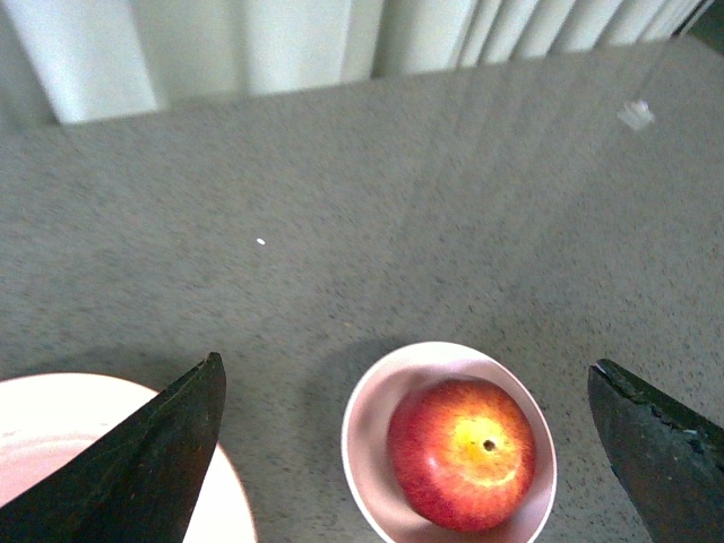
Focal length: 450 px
From the hand's current position, the apple seen at (460,441) is to the right.
For a straight-on approach to the plate seen at (53,413), shift the end effector 178 millimetres to the left and 118 millimetres down.
Looking through the camera, the bowl seen at (413,367) is about 287 millimetres away.
Along where the gripper points, the separation between its tips and the plate seen at (53,413) is 99 millimetres.
Aligning the TCP with the bowl seen at (413,367) requires a shift to the right.
In the tool frame, the up-or-down offset from the tool line to the apple seen at (460,441) is 112 millimetres down.
